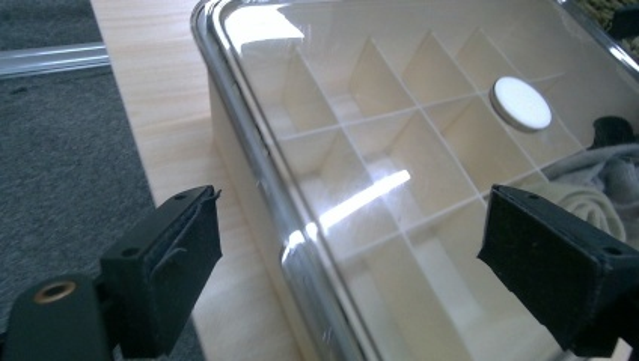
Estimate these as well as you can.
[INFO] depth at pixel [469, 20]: 25.7 centimetres
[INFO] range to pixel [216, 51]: 13.1 centimetres
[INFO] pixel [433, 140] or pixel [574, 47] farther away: pixel [574, 47]
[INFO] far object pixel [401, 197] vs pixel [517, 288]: pixel [401, 197]
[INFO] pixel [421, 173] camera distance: 21.4 centimetres
